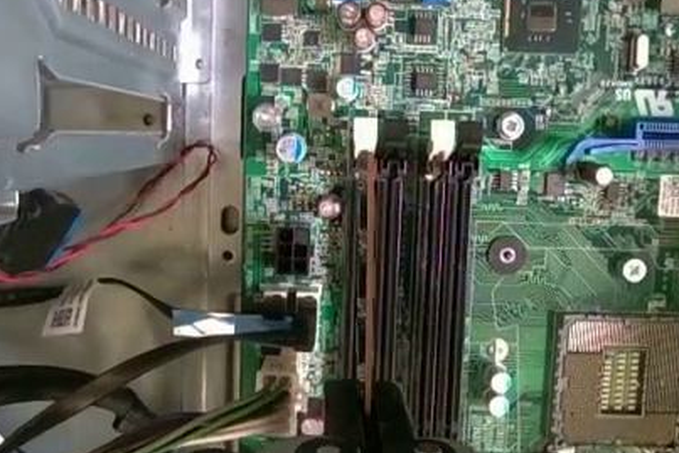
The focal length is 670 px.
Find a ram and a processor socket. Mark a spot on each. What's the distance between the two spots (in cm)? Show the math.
Ram: at (366, 293), depth ≈ 19.5 cm
Processor socket: at (617, 376), depth ≈ 20.5 cm
Offset across the image ≈ 8.3 cm
Depth offset = 20.5 - 19.5 = 1.0 cm
Total distance = √(offset across the image² + depth offset²) = √(8.3² + 1.0²) = 8.4 cm
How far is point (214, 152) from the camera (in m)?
0.209
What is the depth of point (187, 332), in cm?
18.7
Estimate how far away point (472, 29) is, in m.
0.195
